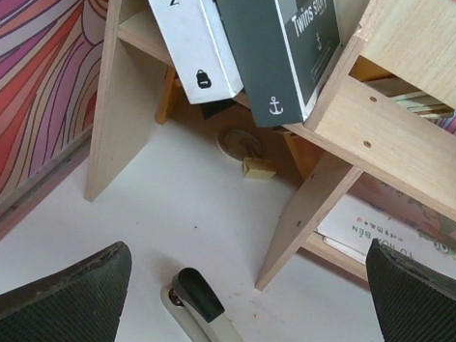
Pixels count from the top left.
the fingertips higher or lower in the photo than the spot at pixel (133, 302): Higher.
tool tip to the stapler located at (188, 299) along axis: 4.0 in.
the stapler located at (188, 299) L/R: Left.
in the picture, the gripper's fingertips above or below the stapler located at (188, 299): Above.
